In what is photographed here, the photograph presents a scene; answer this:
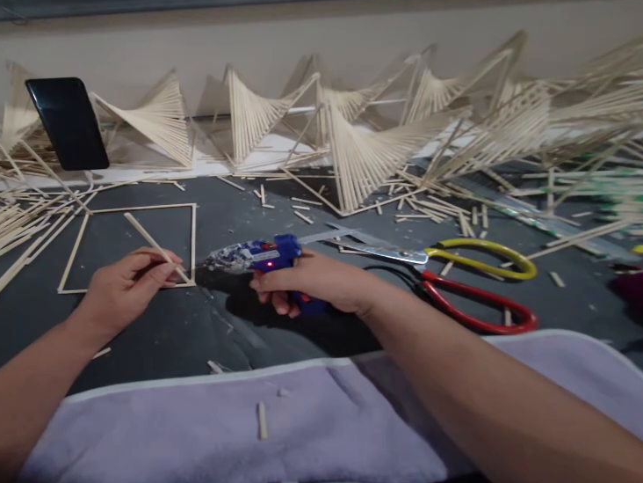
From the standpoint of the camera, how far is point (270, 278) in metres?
0.267

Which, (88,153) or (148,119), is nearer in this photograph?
(88,153)

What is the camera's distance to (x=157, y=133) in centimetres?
36.3

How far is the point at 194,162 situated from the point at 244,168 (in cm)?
9.0

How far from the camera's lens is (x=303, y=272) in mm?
262

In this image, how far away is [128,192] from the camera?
364 millimetres

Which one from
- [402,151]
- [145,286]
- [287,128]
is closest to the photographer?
[145,286]

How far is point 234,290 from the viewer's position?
320 millimetres

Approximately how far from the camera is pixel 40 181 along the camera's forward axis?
0.317 meters

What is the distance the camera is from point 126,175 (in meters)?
0.378

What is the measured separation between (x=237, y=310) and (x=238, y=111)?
0.384 meters

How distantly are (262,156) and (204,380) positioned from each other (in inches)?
17.17

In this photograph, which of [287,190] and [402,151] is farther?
[287,190]

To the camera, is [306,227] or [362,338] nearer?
[362,338]

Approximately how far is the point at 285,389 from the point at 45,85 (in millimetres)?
542

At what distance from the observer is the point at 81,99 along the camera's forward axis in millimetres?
269

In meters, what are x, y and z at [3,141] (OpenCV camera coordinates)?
(-0.479, -0.207, 0.279)

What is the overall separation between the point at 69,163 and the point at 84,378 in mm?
374

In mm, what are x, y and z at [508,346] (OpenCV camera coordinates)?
(168, 133, 375)

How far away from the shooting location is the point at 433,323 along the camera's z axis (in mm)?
275

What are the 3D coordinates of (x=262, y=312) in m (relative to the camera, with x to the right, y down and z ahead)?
(-0.064, 0.105, 0.316)

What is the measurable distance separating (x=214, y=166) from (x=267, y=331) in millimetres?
345

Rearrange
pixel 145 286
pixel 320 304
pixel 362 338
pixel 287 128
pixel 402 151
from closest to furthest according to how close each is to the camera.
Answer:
pixel 145 286, pixel 320 304, pixel 362 338, pixel 402 151, pixel 287 128
